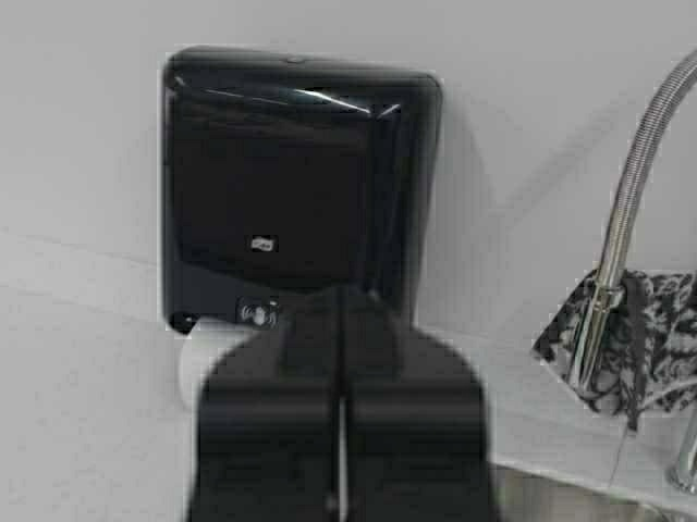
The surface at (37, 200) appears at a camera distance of 1.07 meters.
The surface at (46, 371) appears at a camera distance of 0.94 meters.
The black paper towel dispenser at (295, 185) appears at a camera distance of 0.75 meters.
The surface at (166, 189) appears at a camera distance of 0.81 meters.
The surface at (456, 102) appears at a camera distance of 0.83 meters.
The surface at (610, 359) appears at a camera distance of 0.69 meters.
